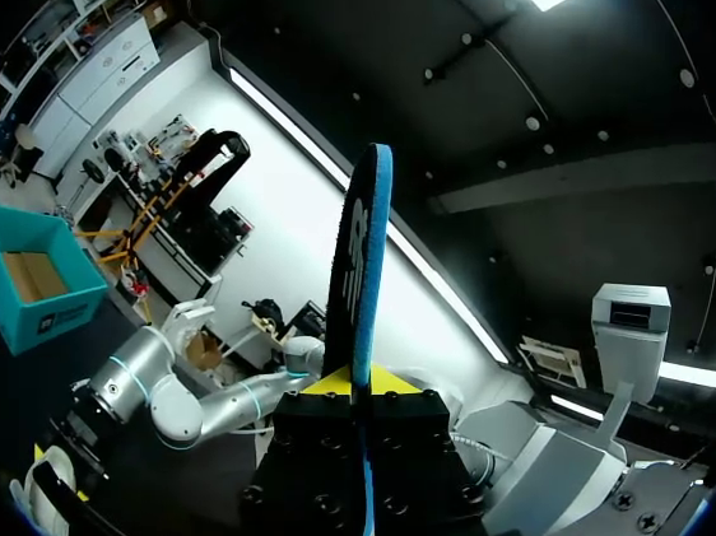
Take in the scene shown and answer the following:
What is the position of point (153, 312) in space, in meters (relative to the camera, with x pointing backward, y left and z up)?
(-2.155, 2.099, -0.468)

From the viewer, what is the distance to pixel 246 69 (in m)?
2.429

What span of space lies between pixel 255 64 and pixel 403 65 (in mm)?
1839

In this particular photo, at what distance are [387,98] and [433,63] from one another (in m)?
0.854

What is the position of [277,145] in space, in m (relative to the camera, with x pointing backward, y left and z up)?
(-3.004, 1.014, 1.515)

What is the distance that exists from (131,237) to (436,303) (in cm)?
402.9

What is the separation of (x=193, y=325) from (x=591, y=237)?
3.900 metres

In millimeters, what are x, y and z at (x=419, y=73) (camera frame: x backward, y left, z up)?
(-1982, -567, 1814)

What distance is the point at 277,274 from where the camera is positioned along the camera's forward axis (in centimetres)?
304.0

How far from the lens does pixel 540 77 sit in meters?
1.215

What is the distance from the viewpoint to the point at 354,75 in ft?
8.386

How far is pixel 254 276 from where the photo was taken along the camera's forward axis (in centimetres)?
294.4

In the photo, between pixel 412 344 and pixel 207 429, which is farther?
pixel 412 344

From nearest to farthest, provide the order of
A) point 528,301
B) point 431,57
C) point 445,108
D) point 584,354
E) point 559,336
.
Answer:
point 431,57, point 445,108, point 584,354, point 559,336, point 528,301

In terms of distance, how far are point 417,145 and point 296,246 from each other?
6.166 ft

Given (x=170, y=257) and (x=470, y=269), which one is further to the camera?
(x=470, y=269)

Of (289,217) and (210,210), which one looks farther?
(289,217)

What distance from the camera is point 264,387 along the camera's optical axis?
21.78 inches

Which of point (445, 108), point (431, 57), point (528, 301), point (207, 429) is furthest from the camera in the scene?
point (528, 301)

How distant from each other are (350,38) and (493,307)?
13.201 feet

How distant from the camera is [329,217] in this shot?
10.695 feet

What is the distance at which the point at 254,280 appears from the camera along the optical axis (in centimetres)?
294.6

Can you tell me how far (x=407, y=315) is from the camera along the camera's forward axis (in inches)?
143.76
